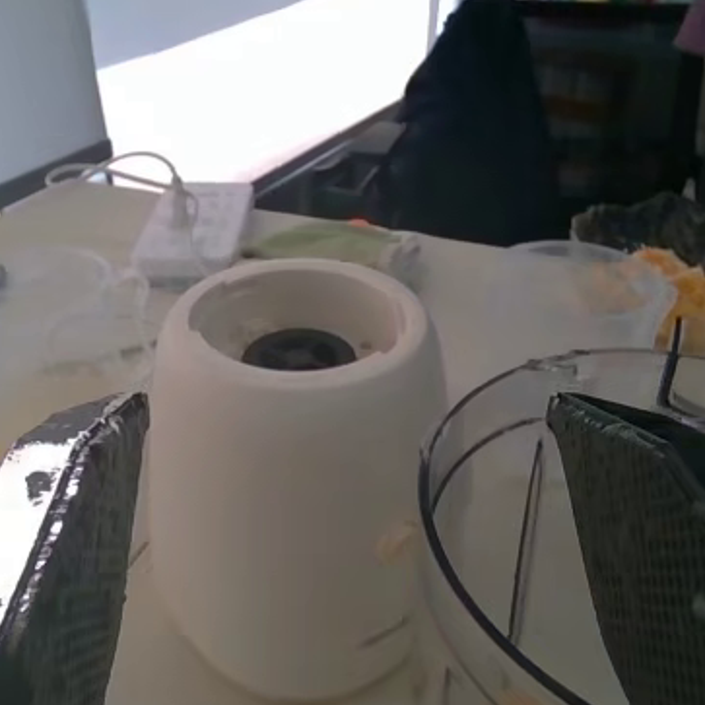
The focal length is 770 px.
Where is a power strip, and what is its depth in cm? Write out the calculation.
Location: (164, 257)
Opposite edges: (140, 235), (243, 235)
Size in pixels = 243 - 140 = 103 px
Physical size ≈ 9.1 cm
Depth = focal length * physical size / size in pixels = 770 * 9.1 / 103 = 68.0 cm
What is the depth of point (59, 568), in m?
0.07
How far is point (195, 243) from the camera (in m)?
0.66
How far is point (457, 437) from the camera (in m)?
0.20
